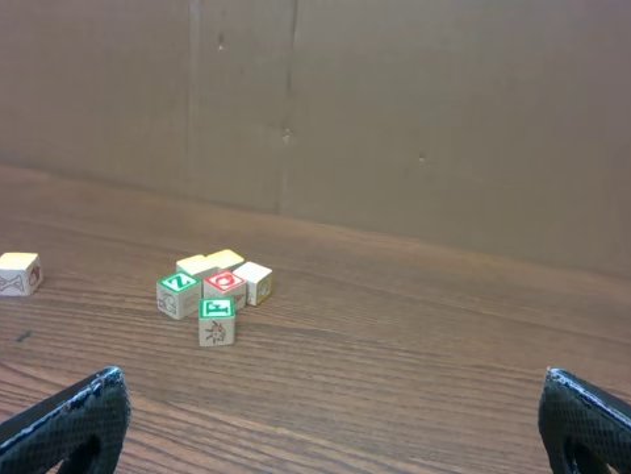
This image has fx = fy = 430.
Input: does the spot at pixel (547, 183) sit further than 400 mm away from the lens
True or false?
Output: true
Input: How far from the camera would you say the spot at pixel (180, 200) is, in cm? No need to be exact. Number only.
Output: 67
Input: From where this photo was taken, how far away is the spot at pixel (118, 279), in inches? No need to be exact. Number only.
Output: 18
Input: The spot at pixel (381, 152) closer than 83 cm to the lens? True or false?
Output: true
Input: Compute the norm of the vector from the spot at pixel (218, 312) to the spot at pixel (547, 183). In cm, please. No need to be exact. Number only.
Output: 46
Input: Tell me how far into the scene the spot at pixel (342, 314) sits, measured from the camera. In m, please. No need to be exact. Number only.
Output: 0.44
